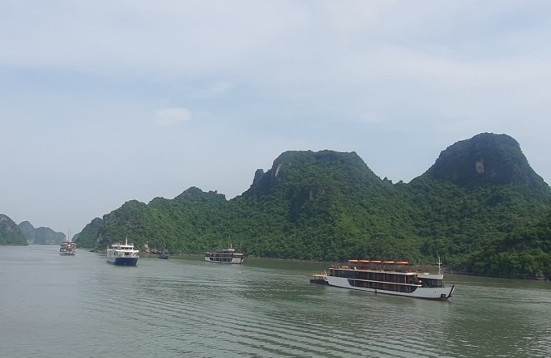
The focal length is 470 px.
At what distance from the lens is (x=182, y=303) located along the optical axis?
161 feet

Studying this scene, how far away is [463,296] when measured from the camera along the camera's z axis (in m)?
64.2

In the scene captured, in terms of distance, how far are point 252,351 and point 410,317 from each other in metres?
21.1

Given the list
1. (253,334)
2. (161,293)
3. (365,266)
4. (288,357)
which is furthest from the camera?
(365,266)

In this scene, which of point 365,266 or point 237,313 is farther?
point 365,266

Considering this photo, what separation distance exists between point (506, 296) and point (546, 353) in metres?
35.5

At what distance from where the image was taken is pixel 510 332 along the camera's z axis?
129ft

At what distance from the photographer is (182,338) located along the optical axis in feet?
109

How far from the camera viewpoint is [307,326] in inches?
1512

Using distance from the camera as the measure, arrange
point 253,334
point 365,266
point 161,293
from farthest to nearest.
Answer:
point 365,266, point 161,293, point 253,334

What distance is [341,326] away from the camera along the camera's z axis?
38.7m

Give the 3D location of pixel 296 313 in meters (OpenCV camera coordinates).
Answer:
(1.98, 12.84, 45.00)

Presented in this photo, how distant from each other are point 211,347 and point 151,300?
2196 centimetres

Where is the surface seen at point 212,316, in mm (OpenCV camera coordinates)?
(-5610, 12269, 42000)

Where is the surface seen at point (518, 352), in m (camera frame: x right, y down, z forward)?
(16.69, 11.91, 32.22)

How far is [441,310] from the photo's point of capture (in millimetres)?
50500

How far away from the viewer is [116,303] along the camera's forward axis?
48281 mm

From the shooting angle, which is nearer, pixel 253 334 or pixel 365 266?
pixel 253 334

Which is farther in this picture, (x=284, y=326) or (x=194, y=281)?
(x=194, y=281)

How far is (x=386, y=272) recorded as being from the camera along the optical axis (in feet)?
220

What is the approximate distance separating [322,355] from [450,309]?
27.2 m

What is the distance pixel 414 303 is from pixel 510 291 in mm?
24052

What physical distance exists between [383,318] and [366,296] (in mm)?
19244
